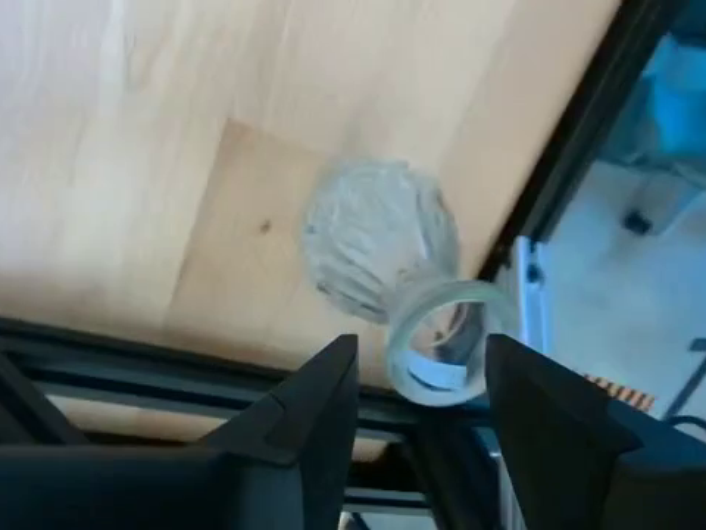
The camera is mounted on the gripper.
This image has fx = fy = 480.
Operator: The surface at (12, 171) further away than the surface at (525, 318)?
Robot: no
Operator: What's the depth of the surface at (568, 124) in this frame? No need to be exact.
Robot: about 224 mm
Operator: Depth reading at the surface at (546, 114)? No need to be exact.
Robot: about 224 mm
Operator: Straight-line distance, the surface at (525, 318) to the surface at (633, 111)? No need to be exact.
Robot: about 115 mm
